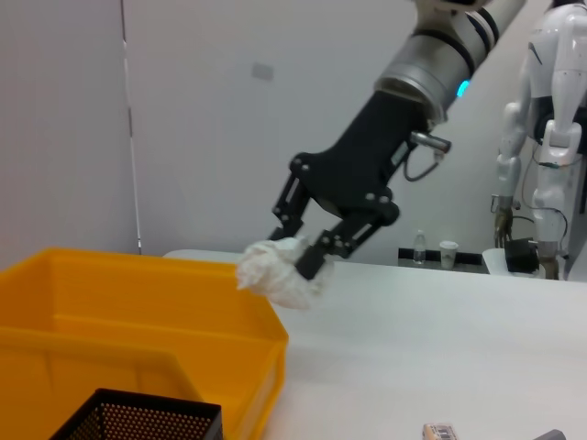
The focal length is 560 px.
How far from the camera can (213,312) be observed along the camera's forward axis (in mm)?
460

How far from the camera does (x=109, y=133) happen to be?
0.75 meters

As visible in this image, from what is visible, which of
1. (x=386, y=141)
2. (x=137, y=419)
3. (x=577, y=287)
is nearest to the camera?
(x=137, y=419)

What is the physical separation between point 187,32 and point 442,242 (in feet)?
7.29

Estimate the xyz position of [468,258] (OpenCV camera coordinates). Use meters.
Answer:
(0.898, 0.182, 2.782)

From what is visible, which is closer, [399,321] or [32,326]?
[32,326]

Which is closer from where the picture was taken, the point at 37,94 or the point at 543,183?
the point at 37,94

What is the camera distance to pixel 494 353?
1.810 feet

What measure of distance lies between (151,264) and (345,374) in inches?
8.00

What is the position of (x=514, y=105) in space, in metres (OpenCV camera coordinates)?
(0.854, -0.439, 2.119)

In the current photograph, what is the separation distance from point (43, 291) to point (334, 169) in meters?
0.27

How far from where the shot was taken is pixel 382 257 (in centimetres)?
83.3

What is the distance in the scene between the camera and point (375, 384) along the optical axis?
0.50 metres

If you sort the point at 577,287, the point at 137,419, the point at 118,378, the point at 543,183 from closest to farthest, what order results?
1. the point at 137,419
2. the point at 118,378
3. the point at 577,287
4. the point at 543,183

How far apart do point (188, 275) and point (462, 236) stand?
2.48m

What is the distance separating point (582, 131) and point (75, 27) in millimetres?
1597

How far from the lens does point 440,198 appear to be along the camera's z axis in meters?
2.71

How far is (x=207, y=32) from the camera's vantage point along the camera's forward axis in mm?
770

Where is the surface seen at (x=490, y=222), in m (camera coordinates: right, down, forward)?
(0.974, 0.000, 2.694)

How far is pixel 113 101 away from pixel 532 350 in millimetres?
594

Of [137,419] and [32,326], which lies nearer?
[137,419]

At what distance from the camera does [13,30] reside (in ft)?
1.74

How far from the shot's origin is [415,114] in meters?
0.40
